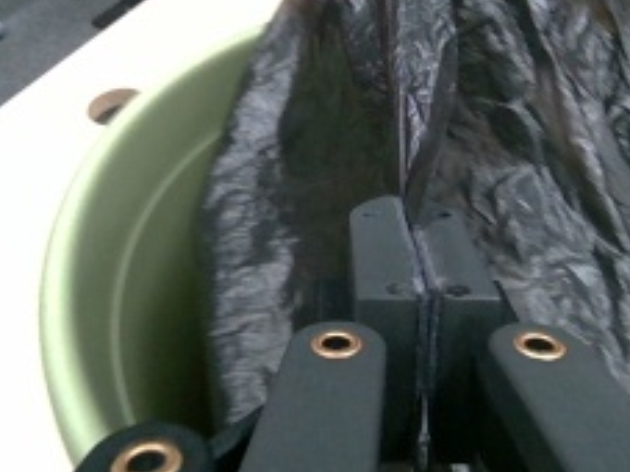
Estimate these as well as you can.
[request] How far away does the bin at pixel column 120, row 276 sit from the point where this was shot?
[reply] 18.3 centimetres
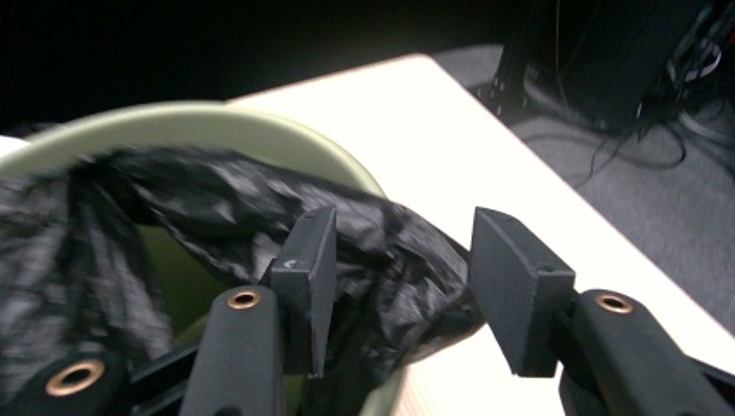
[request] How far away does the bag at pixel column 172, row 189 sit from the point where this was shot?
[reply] 15.4 centimetres
